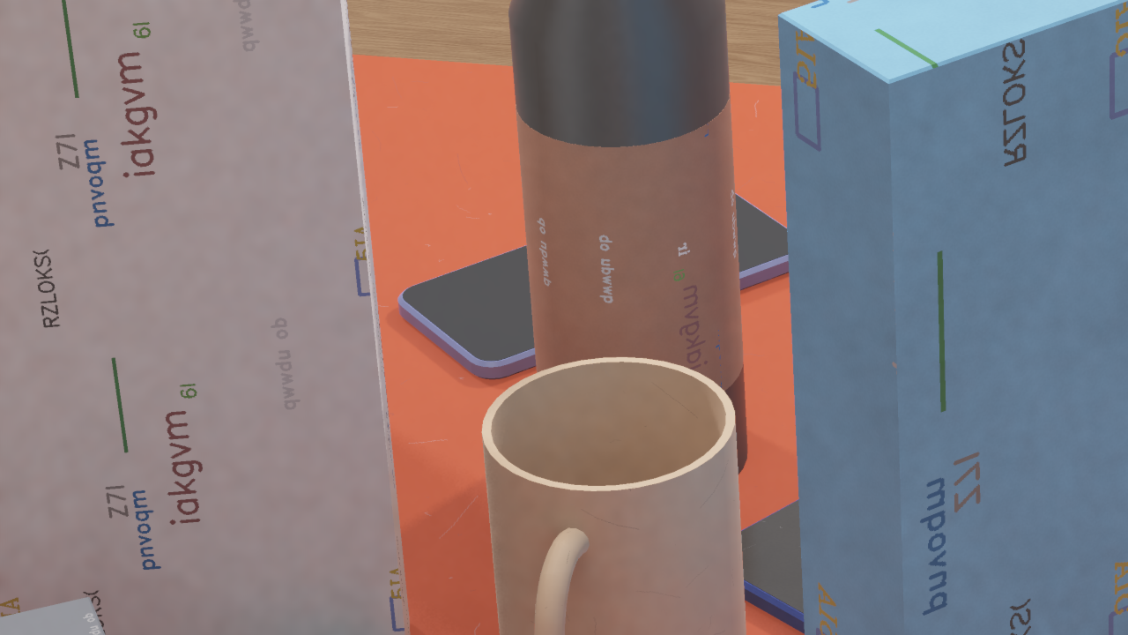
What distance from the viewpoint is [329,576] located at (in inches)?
54.28

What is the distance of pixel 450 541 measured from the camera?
1500 mm

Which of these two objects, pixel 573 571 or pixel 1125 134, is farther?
pixel 573 571

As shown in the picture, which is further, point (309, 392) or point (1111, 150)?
point (309, 392)

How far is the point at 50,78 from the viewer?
1281mm

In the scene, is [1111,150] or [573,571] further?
[573,571]

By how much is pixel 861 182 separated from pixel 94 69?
260mm

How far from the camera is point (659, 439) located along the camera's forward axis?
55.58 inches

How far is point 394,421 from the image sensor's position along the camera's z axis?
5.168 ft

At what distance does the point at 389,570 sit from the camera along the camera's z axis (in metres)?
1.38

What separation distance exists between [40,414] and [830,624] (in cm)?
27.0

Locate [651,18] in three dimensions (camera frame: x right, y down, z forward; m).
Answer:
(0.030, -0.102, 1.416)

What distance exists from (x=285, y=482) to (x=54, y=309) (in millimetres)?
99

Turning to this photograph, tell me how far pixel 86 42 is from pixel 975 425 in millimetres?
299

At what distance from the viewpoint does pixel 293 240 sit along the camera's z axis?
131.4 centimetres

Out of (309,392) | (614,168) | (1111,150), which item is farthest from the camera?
(614,168)

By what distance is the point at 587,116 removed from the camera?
143.0cm

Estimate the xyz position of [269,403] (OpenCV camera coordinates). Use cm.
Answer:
(-9.6, 2.8, 134.4)

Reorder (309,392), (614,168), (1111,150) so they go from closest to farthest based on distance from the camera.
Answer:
(1111,150) → (309,392) → (614,168)

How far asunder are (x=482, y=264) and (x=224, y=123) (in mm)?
376

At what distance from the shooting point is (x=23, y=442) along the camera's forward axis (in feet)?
4.42

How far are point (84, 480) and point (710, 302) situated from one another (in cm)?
25.0

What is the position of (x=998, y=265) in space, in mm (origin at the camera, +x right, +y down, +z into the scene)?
(124, -15, 1182)
